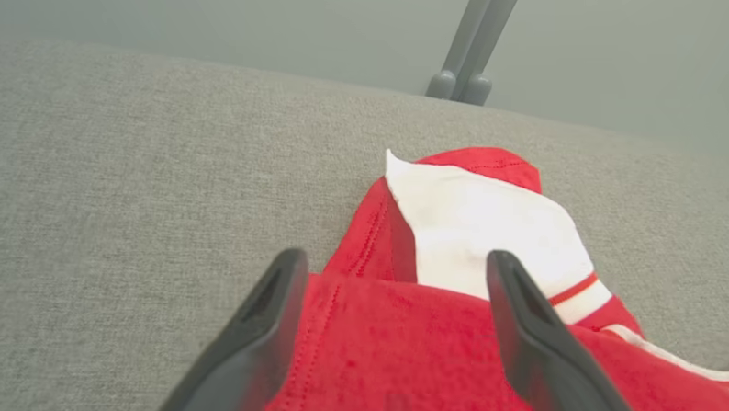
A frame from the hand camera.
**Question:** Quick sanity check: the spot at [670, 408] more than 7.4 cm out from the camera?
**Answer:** yes

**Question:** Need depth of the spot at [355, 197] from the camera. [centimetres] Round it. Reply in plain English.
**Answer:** Estimated at 25 cm.

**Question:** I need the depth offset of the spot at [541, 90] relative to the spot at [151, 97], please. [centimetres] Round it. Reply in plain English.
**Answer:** Roughly 46 cm farther from the camera.

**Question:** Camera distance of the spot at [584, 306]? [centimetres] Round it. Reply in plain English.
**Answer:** Maybe 20 cm.

